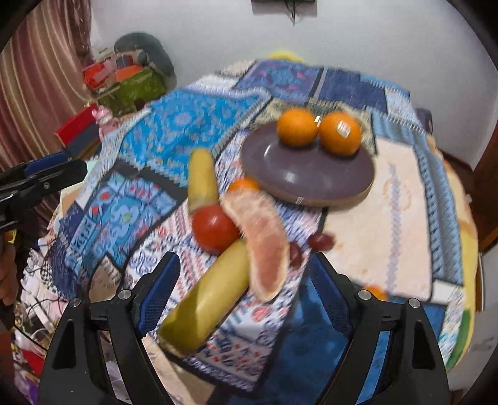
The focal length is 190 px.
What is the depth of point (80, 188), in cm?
31.3
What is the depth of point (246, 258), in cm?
15.8
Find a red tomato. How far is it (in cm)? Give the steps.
Position in the image: (215, 229)
Edges: (197, 209), (226, 248)
Size in the image = √((226 − 197)² + (248 − 209)²) = 49 px
Actual size ≈ 4.7 cm
Distance = focal length × actual size ÷ size in the image = 190 × 4.7 ÷ 49 = 18.2 cm
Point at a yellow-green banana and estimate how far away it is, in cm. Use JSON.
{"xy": [209, 299], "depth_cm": 13.6}
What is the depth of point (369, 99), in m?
0.37
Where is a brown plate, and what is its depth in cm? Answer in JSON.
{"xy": [311, 184], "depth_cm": 22.9}
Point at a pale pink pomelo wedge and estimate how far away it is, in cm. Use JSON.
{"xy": [265, 240], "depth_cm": 16.0}
